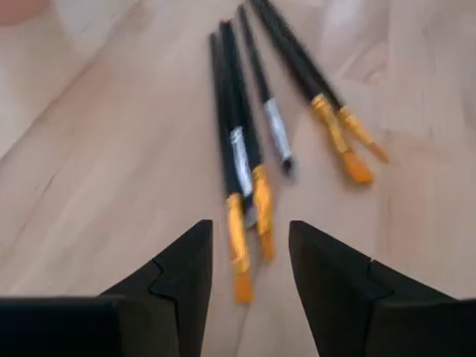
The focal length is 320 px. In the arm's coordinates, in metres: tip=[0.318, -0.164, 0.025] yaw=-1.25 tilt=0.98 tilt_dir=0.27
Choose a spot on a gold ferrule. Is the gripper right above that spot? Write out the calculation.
Gold ferrule: pixel (239, 256)
Spot straight below the gripper: (242, 271)
Offset right in the image: about -0.001 m
Offset up in the image: about 0.006 m
Image right, in the arm's axes = (cos(yaw), sin(yaw)) = (cos(-1.25), sin(-1.25)) = (0.315, -0.949)
Image up, in the arm's axes = (-sin(yaw), cos(yaw)) = (0.949, 0.315)
Move = offset right * image right + offset up * image up = -0.001 * (0.315, -0.949) + 0.006 * (0.949, 0.315) = (0.005, 0.003) m
Goal = tip + move = (0.318, -0.164) + (0.005, 0.003) = (0.323, -0.161) m
Length of the move = sqrt(0.005^2 + 0.003^2) = 0.006 m
Lined up (within 0.02 m)? 0.006 < 0.02, so yes
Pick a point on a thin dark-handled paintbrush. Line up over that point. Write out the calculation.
Thin dark-handled paintbrush: pixel (356, 169)
Spot straight below the gripper: (242, 271)
Offset right in the image: about 0.059 m
Offset up in the image: about 0.051 m
Image right, in the arm's axes = (cos(yaw), sin(yaw)) = (cos(-1.25), sin(-1.25)) = (0.315, -0.949)
Image up, in the arm's axes = (-sin(yaw), cos(yaw)) = (0.949, 0.315)
Move = offset right * image right + offset up * image up = 0.059 * (0.315, -0.949) + 0.051 * (0.949, 0.315) = (0.067, -0.040) m
Goal = tip + move = (0.318, -0.164) + (0.067, -0.040) = (0.385, -0.204) m
Length of the move = sqrt(0.067^2 + (-0.040)^2) = 0.078 m
Lined up to begin with (within 0.02 m)? 0.078 >= 0.02, so no
